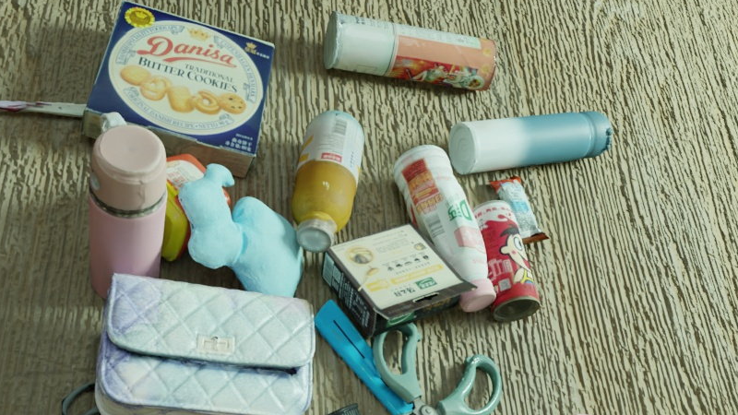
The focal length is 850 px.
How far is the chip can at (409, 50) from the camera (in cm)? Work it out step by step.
Edge pixels: (324, 38), (495, 66)
Real span across the view ≈ 22.1 cm
Span in the image = sqrt((495 - 324)^2 + (66 - 38)^2) = 173 px
Distance from the camera = focal length * real span / span in the image = 850 * 22.1 / 173 = 108.6 cm
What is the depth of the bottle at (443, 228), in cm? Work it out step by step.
Edge pixels: (410, 148), (485, 308)
Real span across the view ≈ 19.7 cm
Span in the image = sqrt((485 - 410)^2 + (308 - 148)^2) = 177 px
Distance from the camera = focal length * real span / span in the image = 850 * 19.7 / 177 = 94.6 cm
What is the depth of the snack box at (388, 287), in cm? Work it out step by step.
Edge pixels: (324, 257), (474, 287)
Real span across the view ≈ 15.9 cm
Span in the image = sqrt((474 - 324)^2 + (287 - 257)^2) = 153 px
Distance from the camera = focal length * real span / span in the image = 850 * 15.9 / 153 = 88.3 cm
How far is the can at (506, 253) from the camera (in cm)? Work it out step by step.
Edge pixels: (497, 199), (518, 320)
Real span across the view ≈ 13.8 cm
Span in the image = sqrt((518 - 497)^2 + (320 - 199)^2) = 123 px
Distance from the camera = focal length * real span / span in the image = 850 * 13.8 / 123 = 95.4 cm
